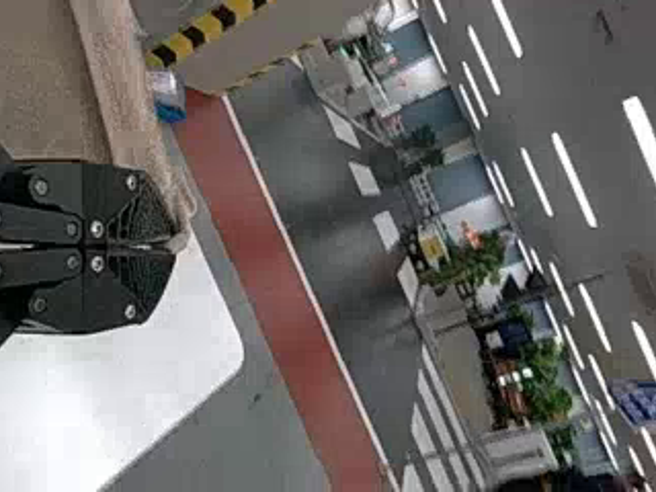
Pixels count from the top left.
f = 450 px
Prompt: I'm trying to figure out how much farther back the spot at <466, 132> is than the spot at <628, 240>. Any idea?
Response: 960 centimetres.

Prompt: Checking: how far is the spot at <406, 31> from my camera right now?
Response: 1357 centimetres.

Prompt: When you look at this photo, can you tell me which of the two, the spot at <400, 458> or the spot at <259, 208>, is positioned farther away from the camera that took it?
Response: The spot at <400, 458>.

Prompt: the spot at <302, 191> further from lens than the spot at <476, 413>
Answer yes or no.
Response: No.

